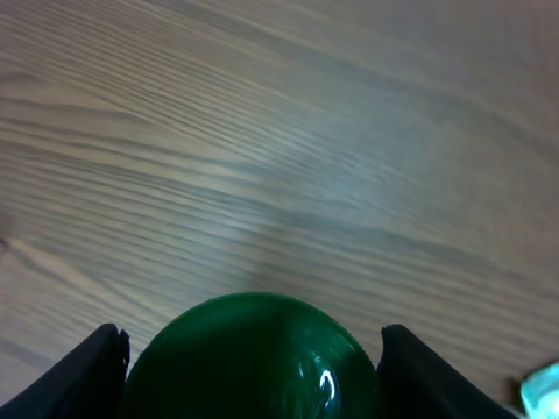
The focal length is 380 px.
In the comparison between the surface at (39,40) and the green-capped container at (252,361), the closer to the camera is the green-capped container at (252,361).
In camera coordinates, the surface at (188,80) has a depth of twenty-seven centimetres.
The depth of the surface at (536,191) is twenty-seven centimetres.
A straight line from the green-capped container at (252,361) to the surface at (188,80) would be twenty-three centimetres long.
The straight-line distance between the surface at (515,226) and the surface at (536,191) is three centimetres.
